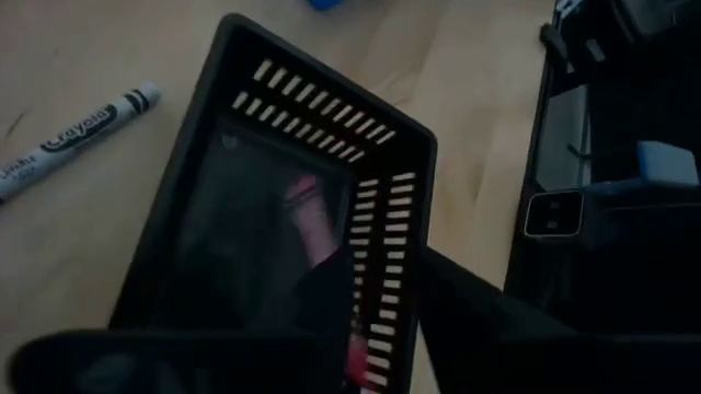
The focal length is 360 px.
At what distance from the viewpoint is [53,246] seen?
129mm

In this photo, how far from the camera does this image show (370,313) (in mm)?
169

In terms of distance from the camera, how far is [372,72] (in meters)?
0.238

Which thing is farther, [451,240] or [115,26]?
[451,240]

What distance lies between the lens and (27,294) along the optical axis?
0.123 m

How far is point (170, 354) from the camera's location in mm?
34

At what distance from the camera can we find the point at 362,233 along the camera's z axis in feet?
0.634

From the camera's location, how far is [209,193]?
0.164 metres

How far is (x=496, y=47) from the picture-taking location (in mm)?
341

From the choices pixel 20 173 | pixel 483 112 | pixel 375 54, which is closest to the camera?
pixel 20 173

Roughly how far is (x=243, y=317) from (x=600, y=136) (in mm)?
2986

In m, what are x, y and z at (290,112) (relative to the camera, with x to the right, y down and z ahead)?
(-0.029, -0.041, 0.166)

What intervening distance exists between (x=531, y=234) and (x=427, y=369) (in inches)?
5.71

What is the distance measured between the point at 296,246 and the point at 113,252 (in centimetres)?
8.0

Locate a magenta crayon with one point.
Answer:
[310,213]

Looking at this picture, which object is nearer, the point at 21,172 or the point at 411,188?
the point at 21,172

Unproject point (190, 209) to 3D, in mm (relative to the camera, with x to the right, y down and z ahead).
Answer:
(-72, 4, 156)
